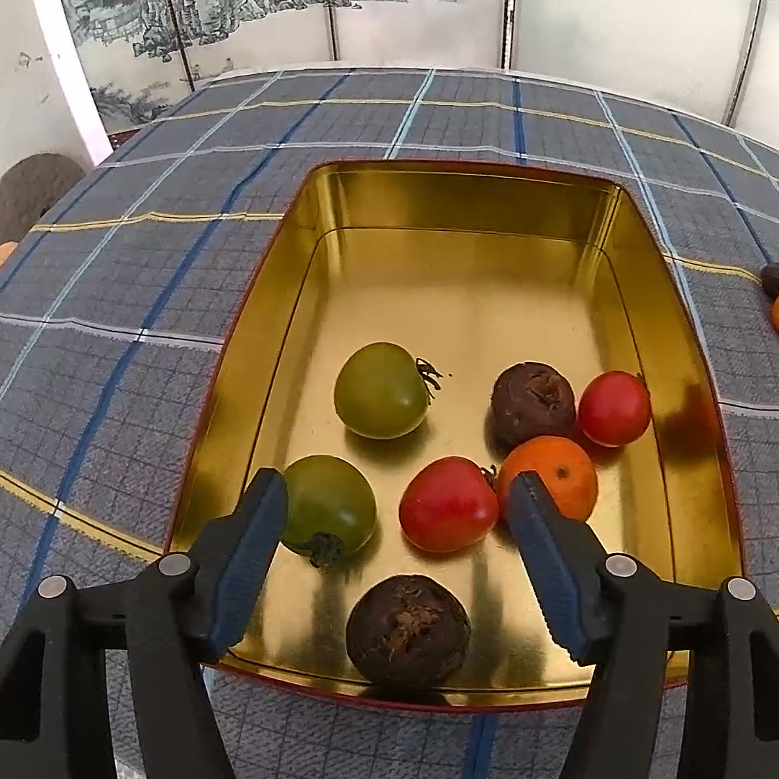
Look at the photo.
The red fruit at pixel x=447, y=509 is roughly 32 mm across.
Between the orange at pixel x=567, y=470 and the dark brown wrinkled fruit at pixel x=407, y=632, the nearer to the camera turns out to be the dark brown wrinkled fruit.
